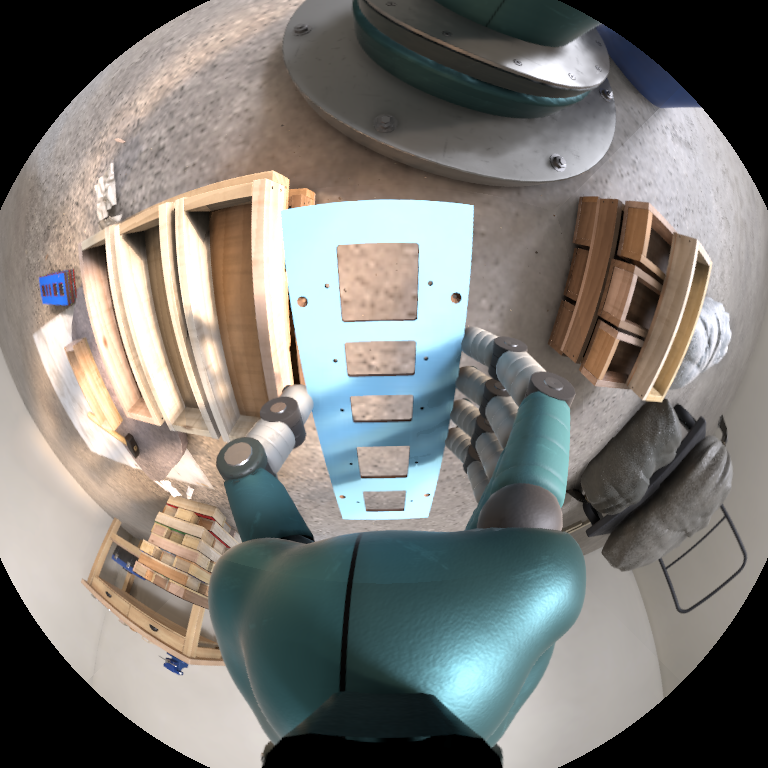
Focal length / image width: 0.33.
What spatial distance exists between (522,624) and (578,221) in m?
0.450

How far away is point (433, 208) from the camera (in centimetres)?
8.6

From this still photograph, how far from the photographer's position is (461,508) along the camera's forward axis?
64.7cm

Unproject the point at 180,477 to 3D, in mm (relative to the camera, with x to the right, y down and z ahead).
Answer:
(-653, 300, 592)

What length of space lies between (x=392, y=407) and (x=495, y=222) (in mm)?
333

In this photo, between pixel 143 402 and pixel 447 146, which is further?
pixel 143 402

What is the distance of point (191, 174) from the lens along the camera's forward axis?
0.201m

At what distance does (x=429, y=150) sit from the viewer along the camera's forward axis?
188mm

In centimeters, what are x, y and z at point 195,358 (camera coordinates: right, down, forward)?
(-16.9, -2.3, 18.4)

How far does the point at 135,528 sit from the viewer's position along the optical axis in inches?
48.44

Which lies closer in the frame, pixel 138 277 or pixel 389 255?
pixel 138 277

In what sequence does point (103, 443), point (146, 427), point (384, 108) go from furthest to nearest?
point (103, 443) > point (146, 427) > point (384, 108)

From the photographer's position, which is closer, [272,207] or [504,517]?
[504,517]

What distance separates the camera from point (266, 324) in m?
0.171

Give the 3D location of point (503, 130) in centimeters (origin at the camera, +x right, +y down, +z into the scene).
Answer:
(13.8, -29.2, 16.3)

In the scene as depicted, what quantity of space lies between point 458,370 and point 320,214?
10.1cm

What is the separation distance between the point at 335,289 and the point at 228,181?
0.570 feet

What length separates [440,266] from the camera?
101mm

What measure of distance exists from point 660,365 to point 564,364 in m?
0.201

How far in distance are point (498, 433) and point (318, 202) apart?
32.3cm

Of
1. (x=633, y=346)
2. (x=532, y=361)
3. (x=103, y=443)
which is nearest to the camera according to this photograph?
(x=532, y=361)

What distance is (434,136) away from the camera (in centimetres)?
17.8

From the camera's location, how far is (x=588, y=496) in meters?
0.547
